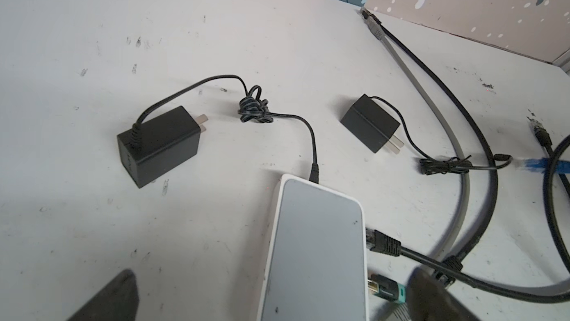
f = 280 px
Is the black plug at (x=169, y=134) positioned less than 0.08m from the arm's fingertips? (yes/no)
no
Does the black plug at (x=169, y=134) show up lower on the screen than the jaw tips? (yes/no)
no
